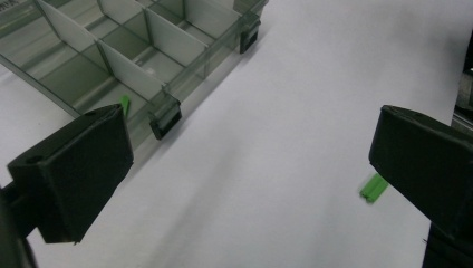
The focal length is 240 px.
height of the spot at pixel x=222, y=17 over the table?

1.1 inches

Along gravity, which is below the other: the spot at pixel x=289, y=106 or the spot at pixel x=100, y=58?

the spot at pixel x=289, y=106

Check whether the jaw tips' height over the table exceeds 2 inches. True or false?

true

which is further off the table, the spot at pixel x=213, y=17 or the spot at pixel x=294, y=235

the spot at pixel x=213, y=17

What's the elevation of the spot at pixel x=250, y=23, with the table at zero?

1.3 inches

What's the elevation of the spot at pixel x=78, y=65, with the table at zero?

1.2 inches

